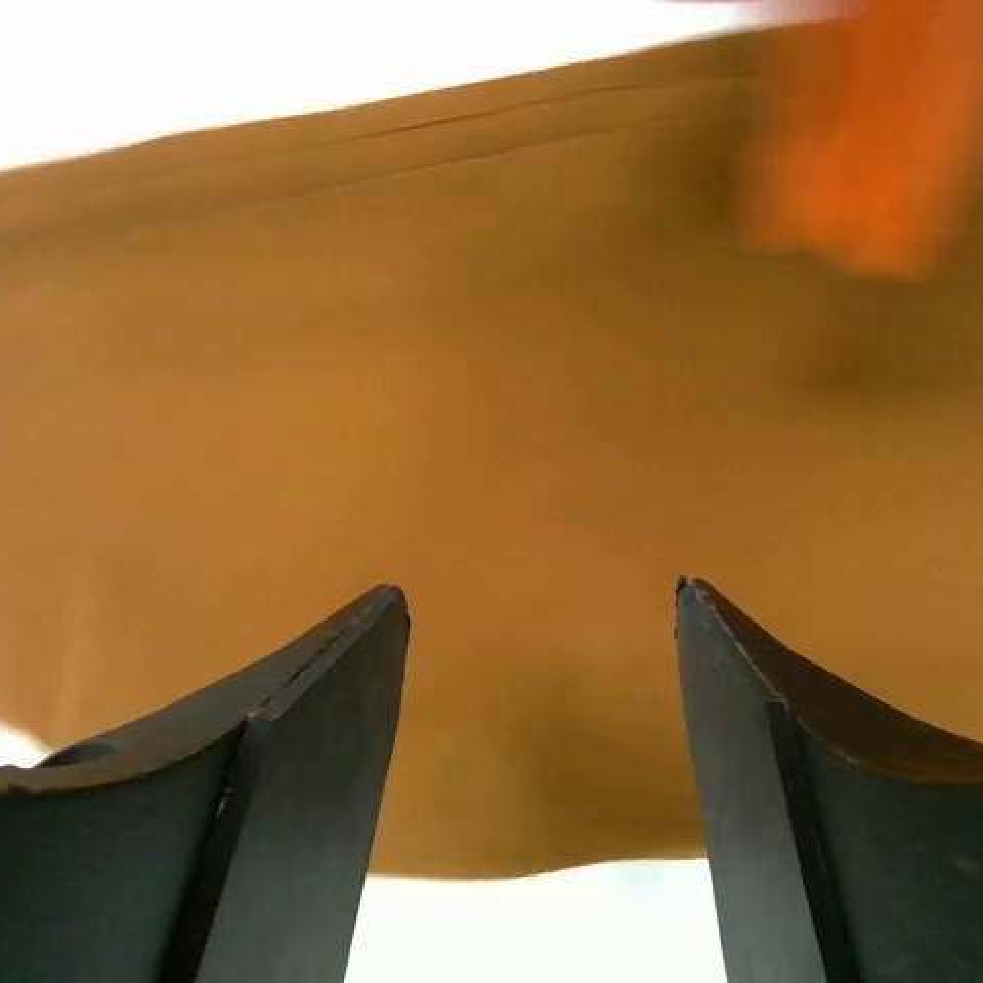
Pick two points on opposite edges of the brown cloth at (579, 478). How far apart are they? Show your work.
True size ≈ 27.2 cm
Opposite edges: (534, 76), (622, 857)
Apparent size = √((622 − 534)² + (857 − 76)²) = 786 px
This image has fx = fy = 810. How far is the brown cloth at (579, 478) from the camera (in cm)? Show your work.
Depth = focal length × true size / apparent size = 810 × 27.2 / 786 = 28.0 cm
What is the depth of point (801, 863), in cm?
7.0
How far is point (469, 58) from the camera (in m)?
0.303
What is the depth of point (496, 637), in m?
0.282
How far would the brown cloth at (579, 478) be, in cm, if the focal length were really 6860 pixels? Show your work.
Depth = focal length × true size / apparent size = 6860 × 27.2 / 786 = 237.4 cm
